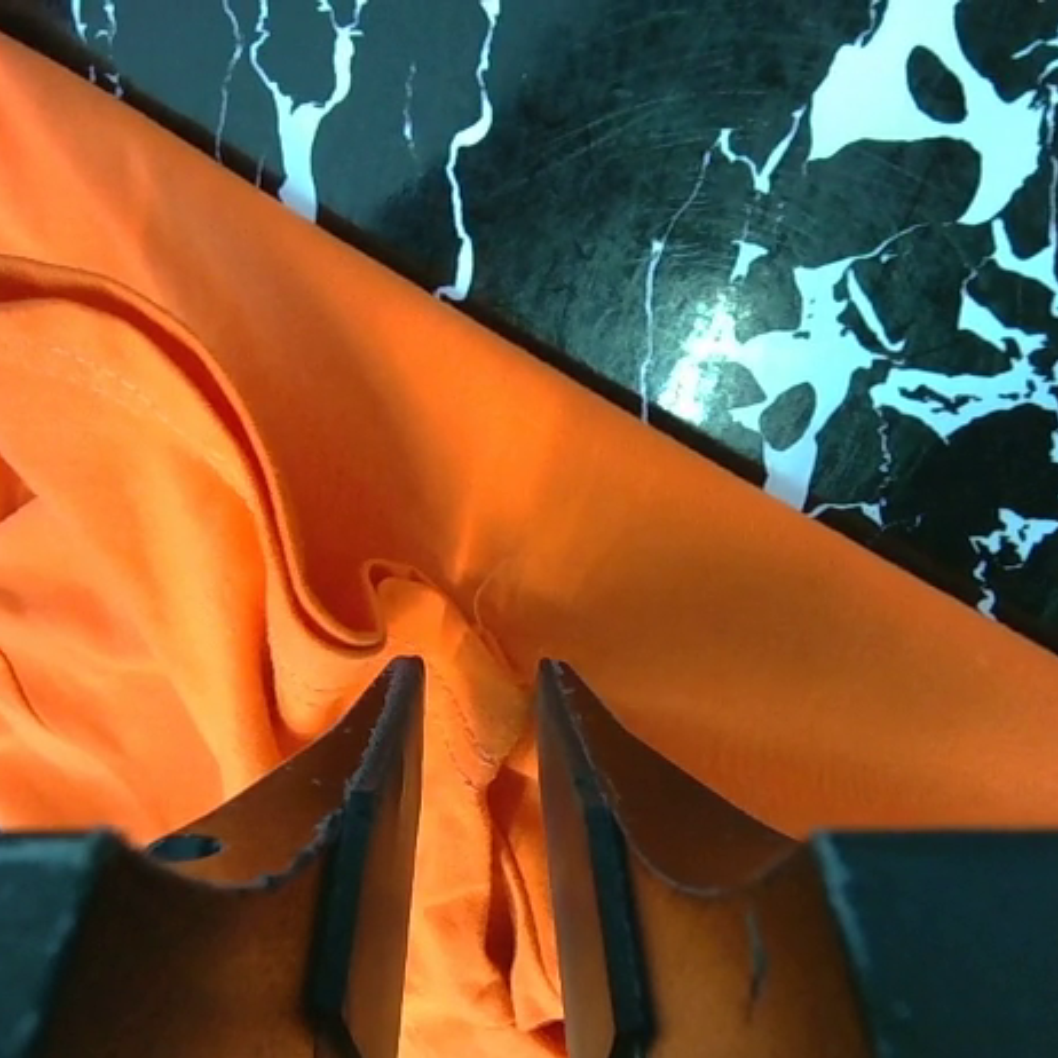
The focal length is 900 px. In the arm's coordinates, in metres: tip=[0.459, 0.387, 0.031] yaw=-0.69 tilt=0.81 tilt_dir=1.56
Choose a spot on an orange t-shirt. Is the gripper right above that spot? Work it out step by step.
Orange t-shirt: pixel (161, 527)
Spot straight below the gripper: (501, 661)
Offset right in the image ~ -0.063 m
Offset up in the image ~ 0.020 m
Image right, in the arm's axes = (cos(yaw), sin(yaw)) = (cos(-0.69), sin(-0.69)) = (0.771, -0.637)
Image up, in the arm's axes = (-sin(yaw), cos(yaw)) = (0.637, 0.771)
Move = offset right * image right + offset up * image up = -0.063 * (0.771, -0.637) + 0.020 * (0.637, 0.771) = (-0.036, 0.056) m
Target = tip + move = (0.459, 0.387) + (-0.036, 0.056) = (0.423, 0.443) m
Distance to move = sqrt((-0.036)**2 + 0.056**2) = 0.067 m
Lined up (within 0.02 m)? 0.067 >= 0.02, so no
